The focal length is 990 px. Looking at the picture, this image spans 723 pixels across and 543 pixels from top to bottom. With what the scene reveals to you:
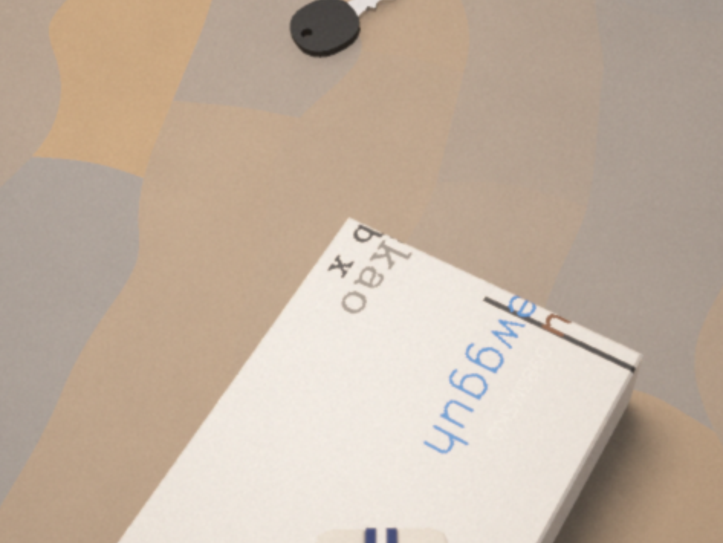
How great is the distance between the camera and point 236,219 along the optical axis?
29.9 centimetres

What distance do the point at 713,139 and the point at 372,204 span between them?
0.331ft

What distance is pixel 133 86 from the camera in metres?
0.33

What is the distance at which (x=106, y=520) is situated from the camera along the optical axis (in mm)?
257

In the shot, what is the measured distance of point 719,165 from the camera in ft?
0.94

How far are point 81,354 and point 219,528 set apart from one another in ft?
0.28

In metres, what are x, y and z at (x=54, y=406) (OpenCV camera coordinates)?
(-0.086, 0.038, 0.276)

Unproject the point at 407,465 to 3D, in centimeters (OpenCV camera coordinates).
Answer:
(1.0, 4.4, 22.4)

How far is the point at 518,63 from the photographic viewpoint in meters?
0.32

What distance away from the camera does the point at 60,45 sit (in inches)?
13.57

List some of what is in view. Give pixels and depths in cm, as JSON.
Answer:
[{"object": "key", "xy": [337, 20], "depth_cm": 33.0}, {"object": "box", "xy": [387, 441], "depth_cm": 22.8}]

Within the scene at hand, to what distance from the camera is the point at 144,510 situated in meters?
0.23

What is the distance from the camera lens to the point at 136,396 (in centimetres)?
27.4
